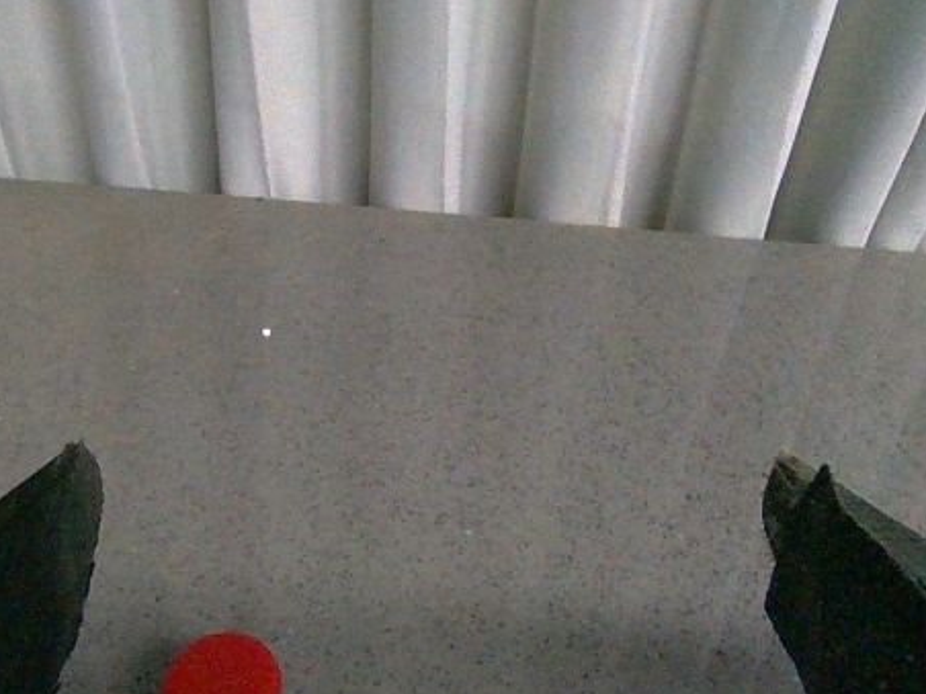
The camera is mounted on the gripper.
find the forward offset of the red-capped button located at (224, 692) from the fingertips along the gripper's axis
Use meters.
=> 0.072 m
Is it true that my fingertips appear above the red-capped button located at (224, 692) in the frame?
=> Yes
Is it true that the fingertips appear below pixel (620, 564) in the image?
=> No
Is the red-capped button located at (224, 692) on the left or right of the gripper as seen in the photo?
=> Left
